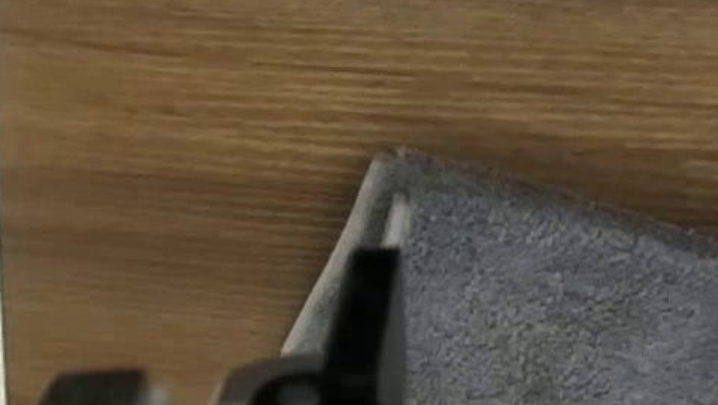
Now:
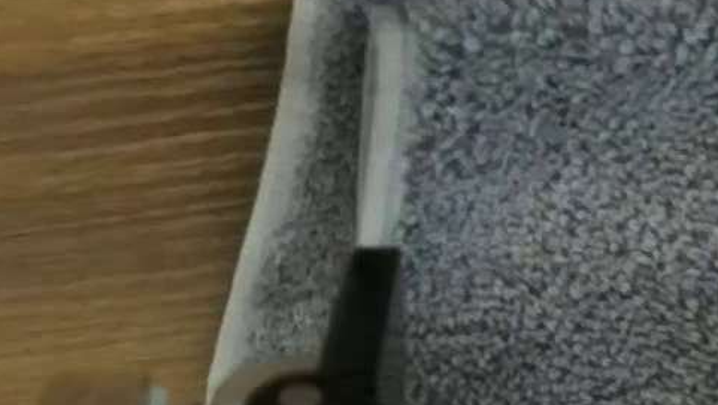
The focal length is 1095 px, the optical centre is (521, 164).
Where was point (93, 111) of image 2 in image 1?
[261, 207]
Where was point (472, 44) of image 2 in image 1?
[433, 217]
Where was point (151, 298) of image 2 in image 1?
[264, 302]
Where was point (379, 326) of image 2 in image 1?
on the gripper
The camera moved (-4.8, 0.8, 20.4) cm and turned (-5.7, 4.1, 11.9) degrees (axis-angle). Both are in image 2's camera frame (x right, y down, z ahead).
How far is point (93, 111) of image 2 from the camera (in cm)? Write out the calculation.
In image 1: (261, 207)
Lens distortion: small
Corrected for the turn = (261, 207) rotated by (5.7, -4.1, -11.9) degrees = (181, 160)
Disparity in x = 181 − 93 = 88 px
Pixels from centre = 181 − 521 = -340 px
Depth = (focal length × move right − pixels from centre × move ahead) ÷ disparity = (1095 × (-4.8) − (-340) × 20.4) ÷ 88 = (-5256 − (-6936)) ÷ 88 = 1680 ÷ 88 = 19.1 cm
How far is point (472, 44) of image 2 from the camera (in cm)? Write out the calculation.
In image 1: (433, 217)
Lens distortion: small
Corrected for the turn = (433, 217) rotated by (5.7, -4.1, -11.9) degrees = (356, 134)
Disparity in x = 356 − 472 = -116 px
Pixels from centre = 356 − 521 = -165 px
Depth = (focal length × move right − pixels from centre × move ahead) ÷ disparity = (1095 × (-4.8) − (-165) × 20.4) ÷ (-116) = (-5256 − (-3366)) ÷ (-116) = -1890 ÷ (-116) = 16.3 cm
